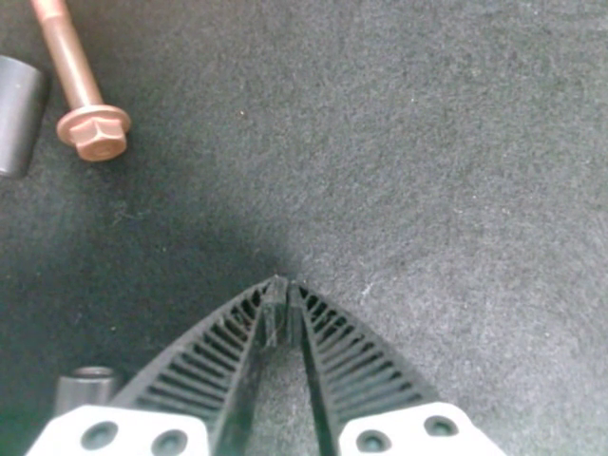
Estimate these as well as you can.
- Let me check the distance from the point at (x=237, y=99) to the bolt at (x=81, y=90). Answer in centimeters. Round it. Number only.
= 5
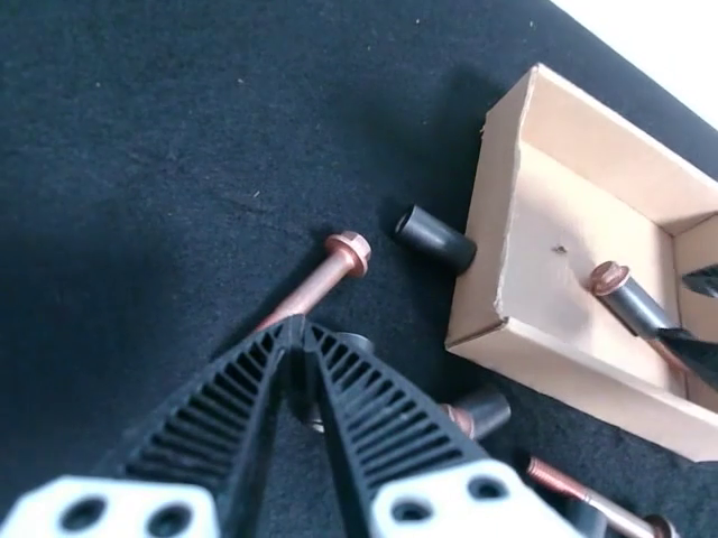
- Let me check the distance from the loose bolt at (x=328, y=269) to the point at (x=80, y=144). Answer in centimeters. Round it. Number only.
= 10
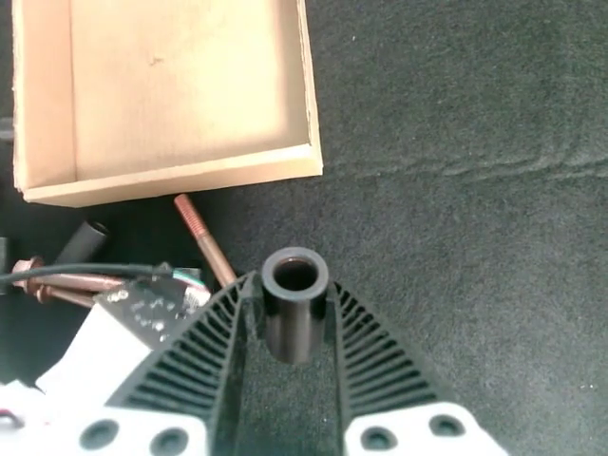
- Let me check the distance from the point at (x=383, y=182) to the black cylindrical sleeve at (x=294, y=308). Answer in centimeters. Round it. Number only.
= 13
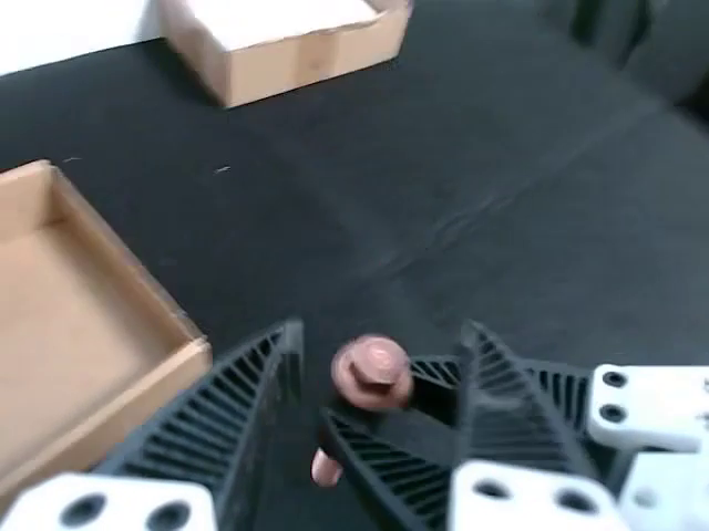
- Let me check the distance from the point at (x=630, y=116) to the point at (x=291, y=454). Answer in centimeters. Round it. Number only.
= 43
